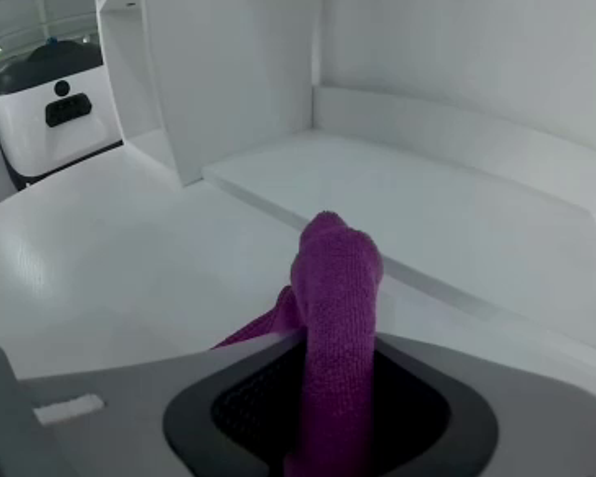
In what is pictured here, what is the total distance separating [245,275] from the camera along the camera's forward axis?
168mm

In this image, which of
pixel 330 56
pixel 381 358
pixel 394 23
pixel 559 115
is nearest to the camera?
pixel 381 358

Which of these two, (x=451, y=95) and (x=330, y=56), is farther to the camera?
(x=330, y=56)

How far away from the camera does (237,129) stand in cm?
28.4

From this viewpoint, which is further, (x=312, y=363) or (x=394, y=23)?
(x=394, y=23)

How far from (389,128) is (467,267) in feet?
0.753

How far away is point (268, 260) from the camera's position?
0.579 ft

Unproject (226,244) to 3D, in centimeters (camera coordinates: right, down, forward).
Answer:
(-5.6, 0.5, 19.3)

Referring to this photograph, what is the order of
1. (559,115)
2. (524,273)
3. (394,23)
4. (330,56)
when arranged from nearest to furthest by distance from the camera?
(524,273)
(559,115)
(394,23)
(330,56)

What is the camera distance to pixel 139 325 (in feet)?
0.462

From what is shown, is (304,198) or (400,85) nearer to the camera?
(304,198)

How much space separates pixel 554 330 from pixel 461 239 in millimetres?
87

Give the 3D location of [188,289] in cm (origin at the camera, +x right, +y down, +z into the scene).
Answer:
(-7.2, 3.4, 16.1)

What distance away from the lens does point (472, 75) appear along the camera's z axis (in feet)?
0.655

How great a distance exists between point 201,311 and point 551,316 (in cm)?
21.0

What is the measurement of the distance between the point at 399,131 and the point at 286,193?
0.186m

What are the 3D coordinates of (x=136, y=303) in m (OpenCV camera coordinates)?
(-0.108, 0.044, 0.154)

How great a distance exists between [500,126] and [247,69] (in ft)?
0.978

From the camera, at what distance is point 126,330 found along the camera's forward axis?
0.138 m

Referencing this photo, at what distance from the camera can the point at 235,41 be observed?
22.4cm

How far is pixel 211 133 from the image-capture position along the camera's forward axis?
0.858 ft

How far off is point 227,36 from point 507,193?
343 millimetres

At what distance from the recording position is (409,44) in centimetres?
22.9
